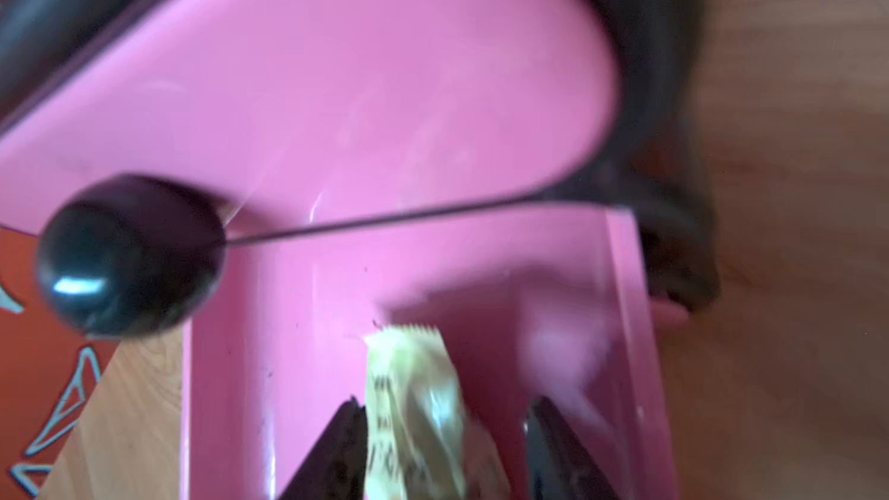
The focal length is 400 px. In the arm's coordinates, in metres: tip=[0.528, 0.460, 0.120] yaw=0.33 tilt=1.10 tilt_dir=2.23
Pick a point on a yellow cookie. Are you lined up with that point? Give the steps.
Yellow cookie: pixel (416, 419)
Going straight down, the gripper lands at: (478, 426)
Offset right in the image: about -0.013 m
Offset up in the image: about 0.001 m
Image right, in the arm's axes = (cos(yaw), sin(yaw)) = (cos(0.33), sin(0.33)) = (0.946, 0.324)
Image up, in the arm's axes = (-sin(yaw), cos(yaw)) = (-0.324, 0.946)
Move = offset right * image right + offset up * image up = -0.013 * (0.946, 0.324) + 0.001 * (-0.324, 0.946) = (-0.013, -0.003) m
Goal = tip + move = (0.528, 0.460) + (-0.013, -0.003) = (0.515, 0.457) m
Length of the move = sqrt((-0.013)^2 + (-0.003)^2) = 0.013 m
Lined up (within 0.02 m)? 0.013 < 0.02, so yes
